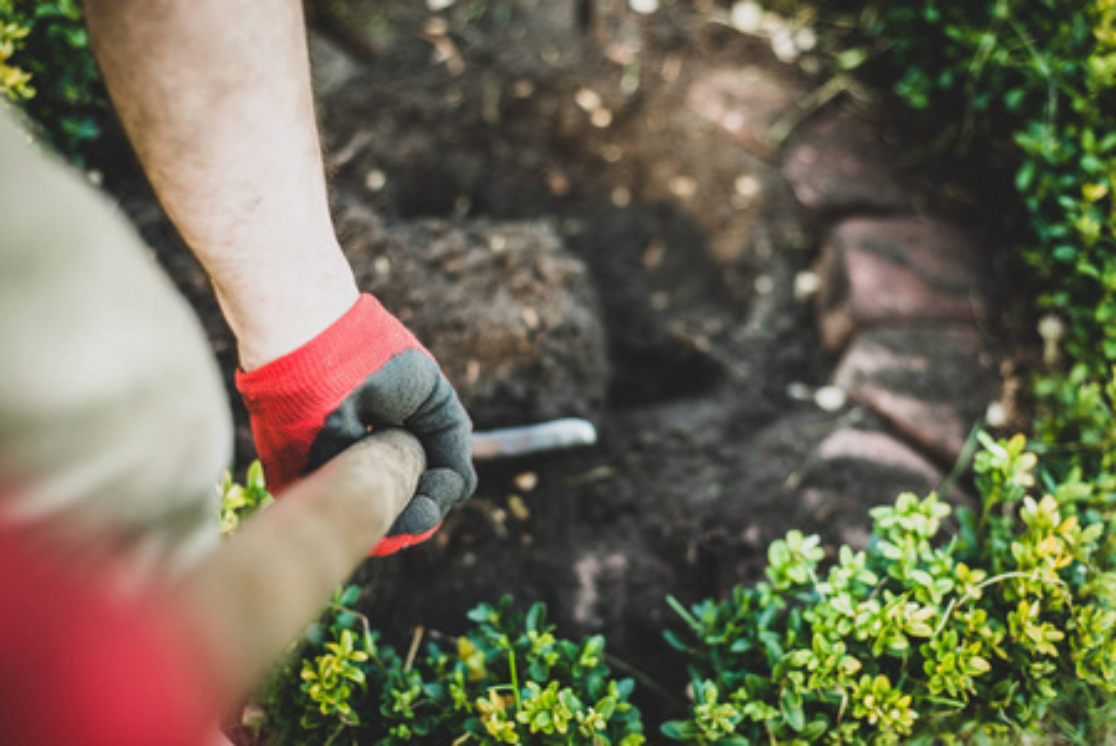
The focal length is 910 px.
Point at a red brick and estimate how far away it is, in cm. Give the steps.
Position in the image: (896, 277)
Edges: (821, 287), (980, 262)
Size in pixels = √((980 − 821)² + (287 − 262)²) = 161 px
Real size ≈ 14.1 cm
Depth = focal length × real size / size in pixels = 910 × 14.1 / 161 = 79.7 cm
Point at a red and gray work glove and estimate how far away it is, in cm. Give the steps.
Position in the image: (361, 404)
Edges: (239, 371), (475, 476)
Size in pixels = √((475 − 239)² + (476 − 371)²) = 258 px
Real size ≈ 13.8 cm
Depth = focal length × real size / size in pixels = 910 × 13.8 / 258 = 48.7 cm
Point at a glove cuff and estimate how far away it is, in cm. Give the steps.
Position in the image: (326, 366)
Edges: (249, 411), (398, 322)
Size in pixels = √((398 − 249)² + (411 − 322)²) = 174 px
Real size ≈ 9.1 cm
Depth = focal length × real size / size in pixels = 910 × 9.1 / 174 = 47.6 cm
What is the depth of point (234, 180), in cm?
43.1
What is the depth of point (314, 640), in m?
0.54
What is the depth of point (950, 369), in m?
0.75
